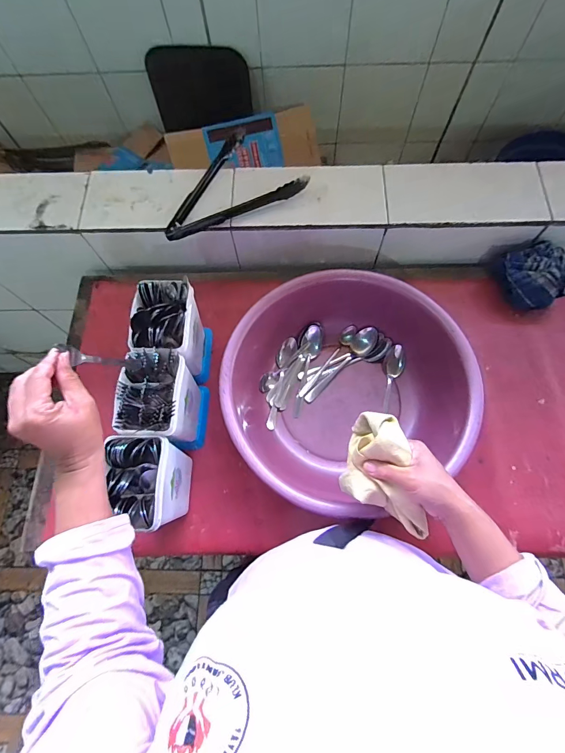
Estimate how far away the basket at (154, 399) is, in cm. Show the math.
Endpoints: (175, 352), (175, 445)
Real size ≈ 15.3 cm
Size in pixels = 445 - 352 = 93 px
Focal length ≈ 360 px
Distance = focal length * real size / size in pixels = 360 * 15.3 / 93 = 59.2 cm
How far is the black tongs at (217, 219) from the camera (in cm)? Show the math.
Endpoints: (244, 135), (170, 242)
Real size ≈ 25.7 cm
Size in pixels = sqrt((244 - 170)^2 + (242 - 135)^2) = 130 px
Distance = focal length * real size / size in pixels = 360 * 25.7 / 130 = 71.2 cm
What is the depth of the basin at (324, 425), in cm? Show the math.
Endpoints: (218, 394), (484, 394)
Real size ≈ 45.7 cm
Size in pixels = 484 - 218 = 266 px
Distance = focal length * real size / size in pixels = 360 * 45.7 / 266 = 61.8 cm
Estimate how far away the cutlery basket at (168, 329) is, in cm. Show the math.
Endpoints: (139, 281), (205, 382)
Real size ≈ 21.1 cm
Size in pixels = sqrt((205 - 139)^2 + (382 - 281)^2) = 121 px
Distance = focal length * real size / size in pixels = 360 * 21.1 / 121 = 62.8 cm
